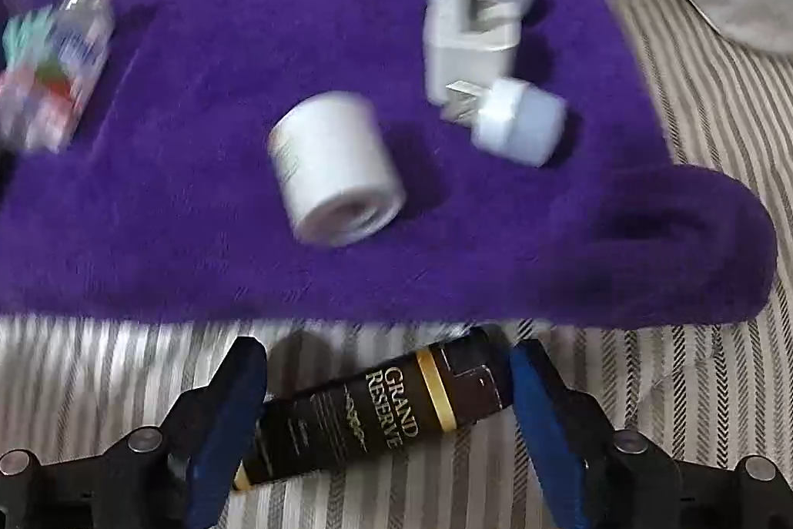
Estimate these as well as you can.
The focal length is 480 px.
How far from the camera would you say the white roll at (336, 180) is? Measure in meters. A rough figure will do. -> 0.12
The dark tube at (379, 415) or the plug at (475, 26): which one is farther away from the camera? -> plug
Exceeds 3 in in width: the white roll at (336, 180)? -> No
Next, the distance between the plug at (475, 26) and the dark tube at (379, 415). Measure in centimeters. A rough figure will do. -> 12
